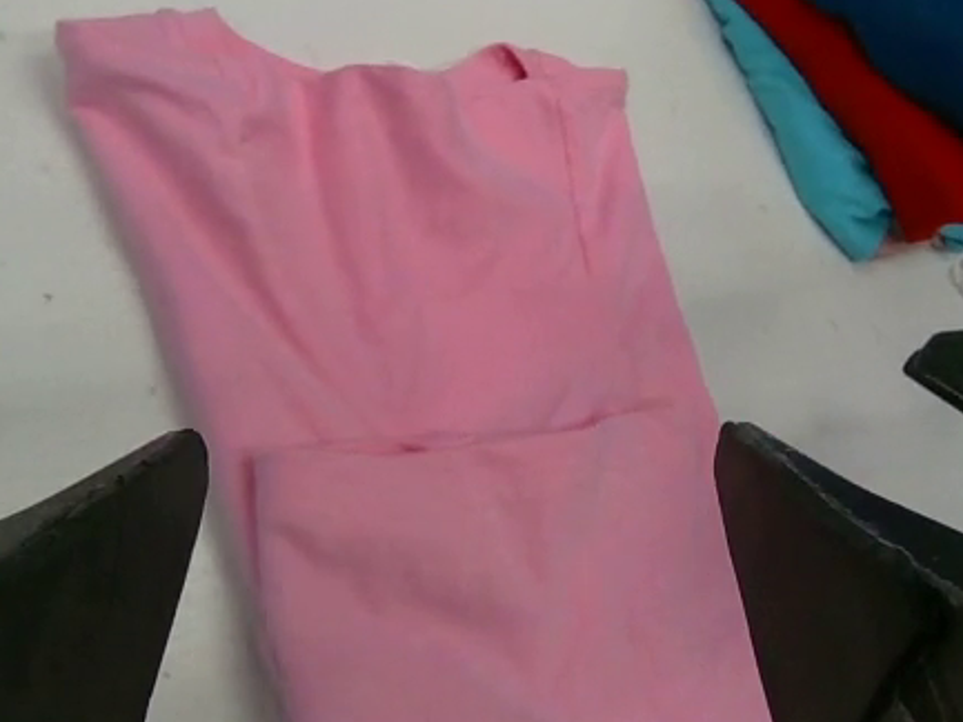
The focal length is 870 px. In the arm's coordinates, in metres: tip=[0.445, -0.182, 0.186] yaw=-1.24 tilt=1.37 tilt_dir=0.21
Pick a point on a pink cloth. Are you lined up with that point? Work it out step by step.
Pink cloth: at (414, 305)
Going straight down, the gripper lands at: (211, 589)
Gap right in the image ≈ 0.064 m
Gap up in the image ≈ 0.118 m
Image right, in the arm's axes = (cos(yaw), sin(yaw)) = (cos(-1.24), sin(-1.24)) = (0.325, -0.946)
Image up, in the arm's axes = (-sin(yaw), cos(yaw)) = (0.946, 0.325)
Move = gap right × image right + gap up × image up = 0.064 × (0.325, -0.946) + 0.118 × (0.946, 0.325) = (0.132, -0.022) m
Goal = tip + move = (0.445, -0.182) + (0.132, -0.022) = (0.577, -0.204) m
Distance to move = √(0.132² + (-0.022)²) = 0.134 m
Lined up (within 0.02 m)? 0.134 ≥ 0.02, so no
